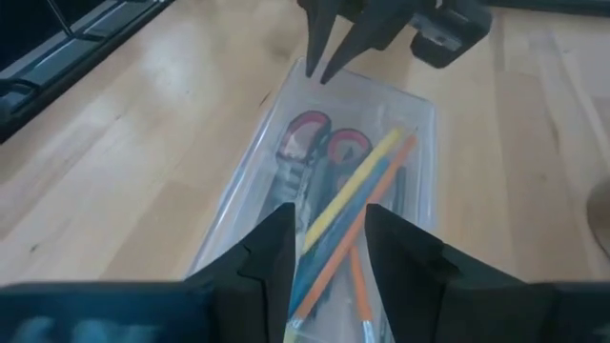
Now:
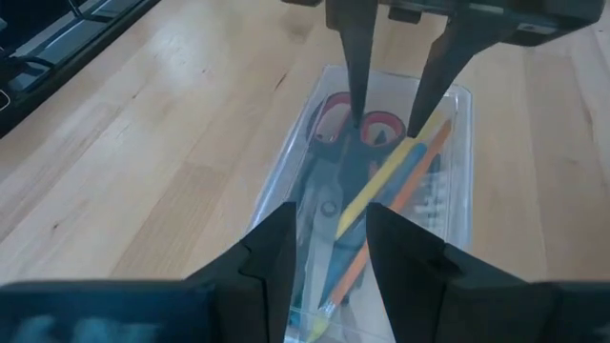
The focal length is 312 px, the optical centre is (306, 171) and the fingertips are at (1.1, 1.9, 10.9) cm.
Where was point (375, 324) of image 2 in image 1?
[341, 336]
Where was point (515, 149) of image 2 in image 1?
[484, 160]
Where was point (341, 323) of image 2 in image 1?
[312, 335]
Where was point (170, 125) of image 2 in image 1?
[153, 145]
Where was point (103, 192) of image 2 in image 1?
[85, 212]
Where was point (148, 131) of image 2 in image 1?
[131, 150]
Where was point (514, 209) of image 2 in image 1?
[482, 217]
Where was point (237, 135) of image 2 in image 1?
[219, 155]
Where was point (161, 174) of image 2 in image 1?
[143, 194]
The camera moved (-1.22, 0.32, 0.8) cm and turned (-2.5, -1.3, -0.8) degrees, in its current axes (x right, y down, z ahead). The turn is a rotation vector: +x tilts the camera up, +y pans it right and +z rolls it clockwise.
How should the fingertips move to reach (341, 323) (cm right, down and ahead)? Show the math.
Same point in image 1: (312, 335)
Lens distortion: small, but the parallax is too slight for a reliable depth
Depth by eye: about 19.1 cm
Right of the camera = (x - centre x) * depth / focal length = (341 - 306) * 19.1 / 312 = 2.1 cm
Down from the camera = (y - centre y) * depth / focal length = (323 - 171) * 19.1 / 312 = 9.3 cm
Offset = (right, down, depth) - fingertips = (2.1, 9.3, 19.1) - (1.1, 1.9, 10.9) = (1.0, 7.4, 8.2) cm
Between the fingers? no
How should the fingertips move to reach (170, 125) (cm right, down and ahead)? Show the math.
Same point in image 1: (153, 145)
Lens distortion: small
Without the rotation = (153, 145) rotated by (2.5, 1.3, 0.8) degrees = (161, 130)
Shift in x = 161 - 170 = -9 px, too small to triangulate
Depth by eye: about 30.5 cm
Right of the camera = (x - centre x) * depth / focal length = (170 - 306) * 30.5 / 312 = -13.3 cm
Down from the camera = (y - centre y) * depth / focal length = (125 - 171) * 30.5 / 312 = -4.5 cm
Offset = (right, down, depth) - fingertips = (-13.3, -4.5, 30.5) - (1.1, 1.9, 10.9) = (-14.4, -6.4, 19.6) cm
Between the fingers? no
